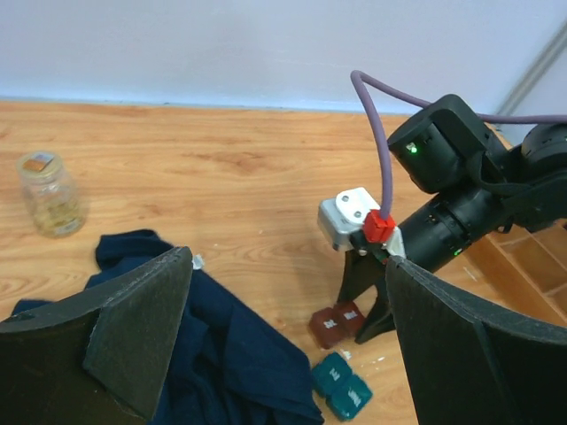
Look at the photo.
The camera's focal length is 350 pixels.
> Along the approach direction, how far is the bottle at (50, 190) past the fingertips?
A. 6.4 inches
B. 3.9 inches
A
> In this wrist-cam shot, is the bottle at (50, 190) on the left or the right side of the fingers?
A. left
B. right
A
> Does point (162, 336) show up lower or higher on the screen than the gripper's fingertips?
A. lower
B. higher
A
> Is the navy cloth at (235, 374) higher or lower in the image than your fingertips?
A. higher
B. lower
B
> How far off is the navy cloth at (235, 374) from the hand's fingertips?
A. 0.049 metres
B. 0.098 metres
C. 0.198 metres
C
